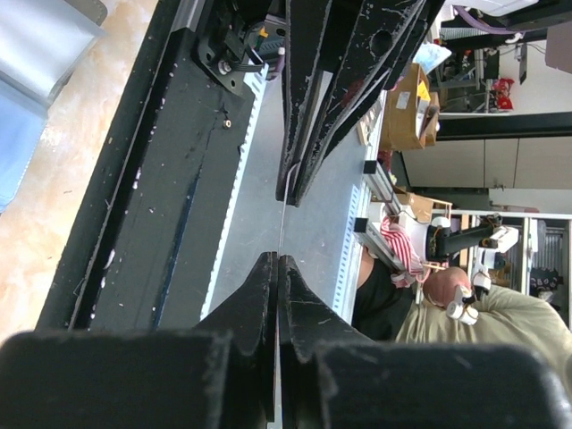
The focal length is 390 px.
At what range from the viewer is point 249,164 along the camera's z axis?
0.426 metres

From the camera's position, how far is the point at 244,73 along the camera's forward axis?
0.402m

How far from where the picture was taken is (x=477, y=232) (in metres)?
0.844

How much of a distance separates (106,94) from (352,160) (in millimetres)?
520

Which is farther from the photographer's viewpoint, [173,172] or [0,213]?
[173,172]

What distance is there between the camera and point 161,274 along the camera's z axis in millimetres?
323

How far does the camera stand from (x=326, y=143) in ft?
0.564

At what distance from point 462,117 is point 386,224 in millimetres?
4091

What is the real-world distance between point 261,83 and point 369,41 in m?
0.312

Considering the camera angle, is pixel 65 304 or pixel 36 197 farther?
pixel 65 304

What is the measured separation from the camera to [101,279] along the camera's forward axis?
27.5cm

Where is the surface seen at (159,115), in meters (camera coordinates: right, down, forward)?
(-0.104, -0.081, 0.314)

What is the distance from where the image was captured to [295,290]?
4.05 inches

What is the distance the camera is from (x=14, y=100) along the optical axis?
0.665 feet

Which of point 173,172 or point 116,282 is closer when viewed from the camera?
point 116,282

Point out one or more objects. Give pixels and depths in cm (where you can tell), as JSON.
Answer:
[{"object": "black base rail", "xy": [151, 179], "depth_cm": 31.0}, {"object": "thin credit card", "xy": [281, 224]}]

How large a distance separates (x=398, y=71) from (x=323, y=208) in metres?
0.432

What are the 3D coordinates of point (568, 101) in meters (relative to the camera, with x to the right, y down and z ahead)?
(3.127, -1.251, 4.307)
